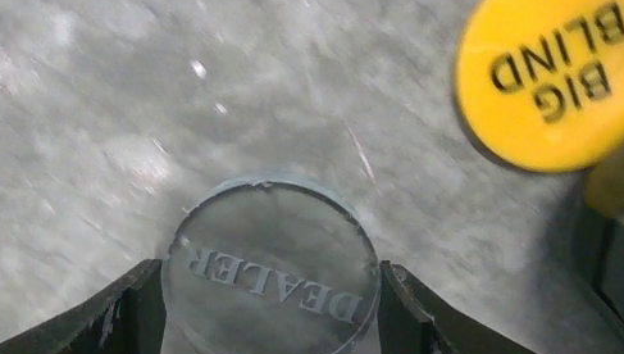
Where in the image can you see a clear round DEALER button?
(272, 275)

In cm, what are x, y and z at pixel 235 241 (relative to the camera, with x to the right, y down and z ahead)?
(-2.0, 1.7, 14.4)

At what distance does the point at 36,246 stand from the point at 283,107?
7.8 centimetres

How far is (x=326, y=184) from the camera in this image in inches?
5.75

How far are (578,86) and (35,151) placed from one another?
0.14m

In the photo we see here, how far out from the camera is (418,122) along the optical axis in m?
0.14

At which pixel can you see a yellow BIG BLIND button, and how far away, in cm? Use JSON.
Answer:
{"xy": [564, 60], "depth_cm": 13.5}

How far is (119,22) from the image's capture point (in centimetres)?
13.6

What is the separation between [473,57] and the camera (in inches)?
5.33

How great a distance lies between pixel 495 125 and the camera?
5.46 inches

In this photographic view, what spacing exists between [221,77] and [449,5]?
5.8 cm

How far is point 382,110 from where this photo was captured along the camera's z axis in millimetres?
142

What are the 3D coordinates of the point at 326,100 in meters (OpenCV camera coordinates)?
(0.003, -0.019, 0.141)

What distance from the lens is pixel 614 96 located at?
0.14 meters

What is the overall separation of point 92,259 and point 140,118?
0.04 meters

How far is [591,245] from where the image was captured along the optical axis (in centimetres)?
12.2
